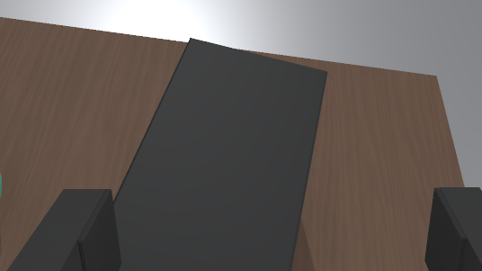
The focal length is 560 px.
How far are the pincers' tips from the box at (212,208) in inches? Answer in JSON. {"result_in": 1.2}
Distance, please: fingertips to the surface at (268,139). Report lengths in inches. Answer in JSON. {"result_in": 1.9}
